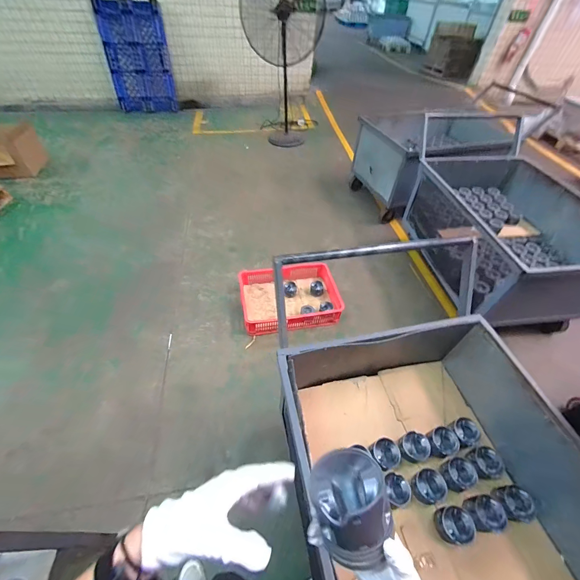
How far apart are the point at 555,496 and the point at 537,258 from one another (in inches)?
52.77

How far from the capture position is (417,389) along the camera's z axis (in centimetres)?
113.4

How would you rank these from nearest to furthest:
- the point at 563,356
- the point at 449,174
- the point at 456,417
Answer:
the point at 456,417 → the point at 563,356 → the point at 449,174

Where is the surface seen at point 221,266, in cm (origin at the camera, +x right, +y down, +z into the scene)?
(-51.7, -17.5, 209.3)

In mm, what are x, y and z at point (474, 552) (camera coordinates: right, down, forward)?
(536, 763, 807)

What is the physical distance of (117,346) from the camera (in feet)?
5.251

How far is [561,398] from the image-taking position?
1597 millimetres

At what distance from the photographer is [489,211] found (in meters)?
1.867

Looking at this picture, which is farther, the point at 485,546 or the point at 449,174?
the point at 449,174

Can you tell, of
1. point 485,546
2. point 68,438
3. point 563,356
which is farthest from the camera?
point 563,356

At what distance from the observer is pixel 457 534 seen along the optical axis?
803 millimetres

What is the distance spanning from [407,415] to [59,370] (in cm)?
170.9

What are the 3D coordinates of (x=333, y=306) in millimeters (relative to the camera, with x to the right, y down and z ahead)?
(277, 103, 1767)

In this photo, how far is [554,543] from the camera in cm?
84.3

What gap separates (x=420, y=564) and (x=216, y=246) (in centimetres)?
207.5

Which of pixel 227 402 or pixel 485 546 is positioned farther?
pixel 227 402

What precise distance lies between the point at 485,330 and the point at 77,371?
1934 mm

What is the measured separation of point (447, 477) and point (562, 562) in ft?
1.146

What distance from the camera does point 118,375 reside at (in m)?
1.505

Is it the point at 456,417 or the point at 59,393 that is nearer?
the point at 456,417

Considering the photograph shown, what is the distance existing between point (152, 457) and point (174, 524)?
3.798 ft

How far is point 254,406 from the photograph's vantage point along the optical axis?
1.401 meters

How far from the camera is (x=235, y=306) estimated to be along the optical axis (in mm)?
1831
